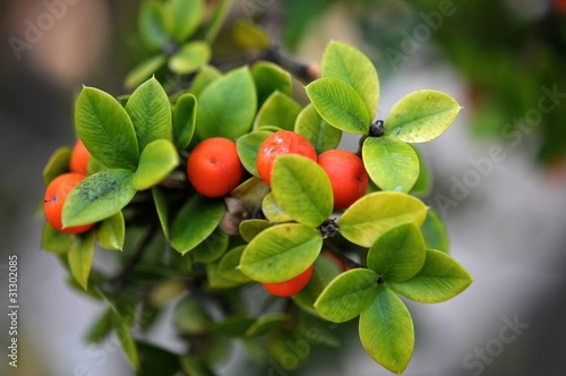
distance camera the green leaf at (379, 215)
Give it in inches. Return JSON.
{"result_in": 9.8}
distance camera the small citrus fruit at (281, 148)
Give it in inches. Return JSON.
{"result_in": 10.0}
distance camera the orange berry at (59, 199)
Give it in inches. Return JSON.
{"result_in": 10.8}
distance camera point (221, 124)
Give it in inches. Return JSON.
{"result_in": 11.6}
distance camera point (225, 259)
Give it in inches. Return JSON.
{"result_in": 11.0}
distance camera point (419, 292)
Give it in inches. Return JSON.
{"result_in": 10.1}
